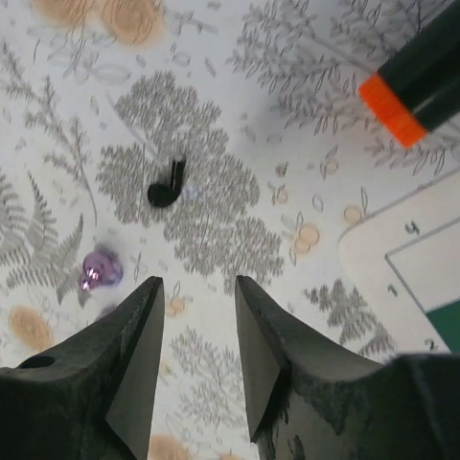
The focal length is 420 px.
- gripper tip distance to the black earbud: 9.5 centimetres
